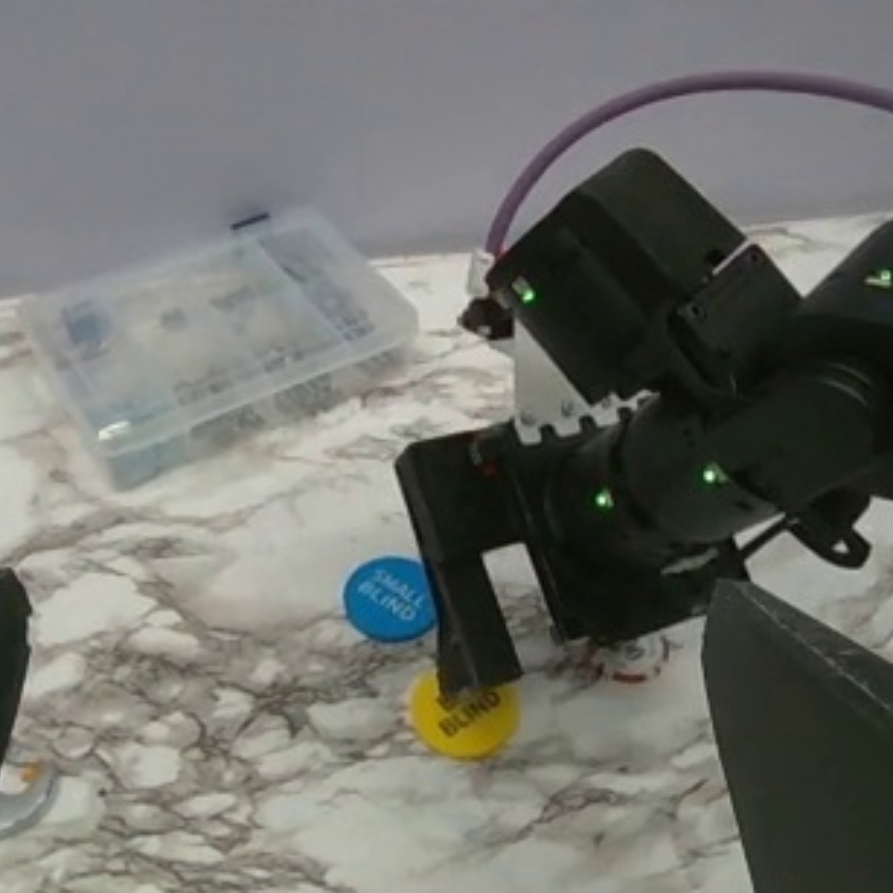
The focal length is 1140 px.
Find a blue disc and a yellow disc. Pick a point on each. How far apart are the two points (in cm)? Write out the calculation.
Blue disc: pixel (388, 591), depth ≈ 57.3 cm
Yellow disc: pixel (466, 728), depth ≈ 52.2 cm
Offset in the image plane ≈ 6.8 cm
Depth offset = 57.3 − 52.2 = 5.1 cm
Distance = √(offset in the image plane² + depth offset²) = √(6.8² + 5.1²) = 8.5 cm
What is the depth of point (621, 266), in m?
0.359
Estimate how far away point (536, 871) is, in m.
0.481
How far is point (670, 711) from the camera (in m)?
0.537
